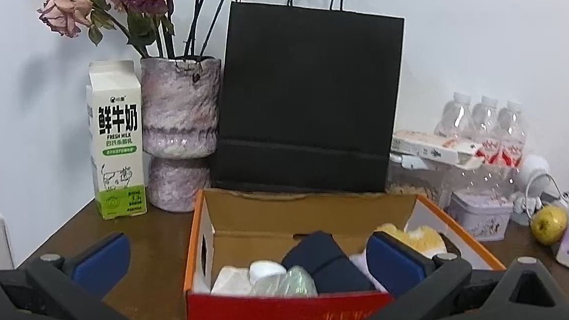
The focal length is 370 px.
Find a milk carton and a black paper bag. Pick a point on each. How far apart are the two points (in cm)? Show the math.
Milk carton: at (114, 87), depth ~ 49.2 cm
Black paper bag: at (309, 80), depth ~ 50.7 cm
Offset in the image plane ~ 27.3 cm
Depth offset = 50.7 - 49.2 = 1.5 cm
Total distance = sqrt(offset in the image plane**2 + depth offset**2) = sqrt(27.3**2 + 1.5**2) = 27.3 cm
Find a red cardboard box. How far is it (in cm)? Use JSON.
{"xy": [238, 230], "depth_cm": 50.9}
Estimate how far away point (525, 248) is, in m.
0.47
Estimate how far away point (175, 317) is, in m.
0.34
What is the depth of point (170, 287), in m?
0.39
